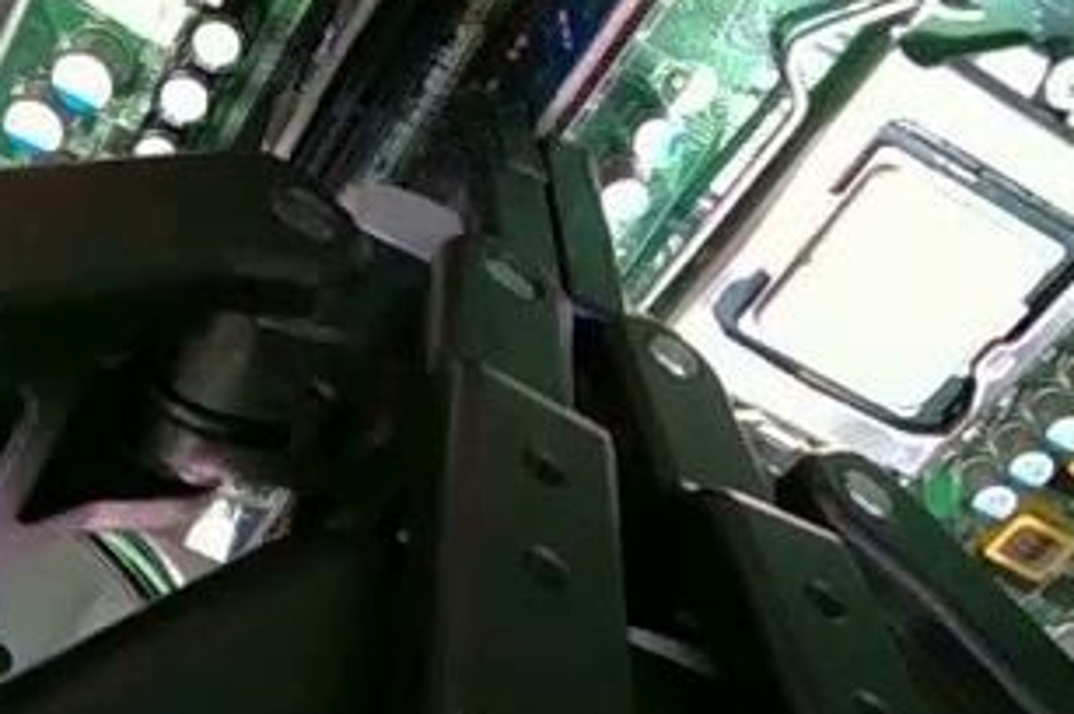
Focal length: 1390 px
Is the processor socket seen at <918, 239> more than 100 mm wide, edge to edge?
nope
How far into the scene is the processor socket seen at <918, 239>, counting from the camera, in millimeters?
182 mm
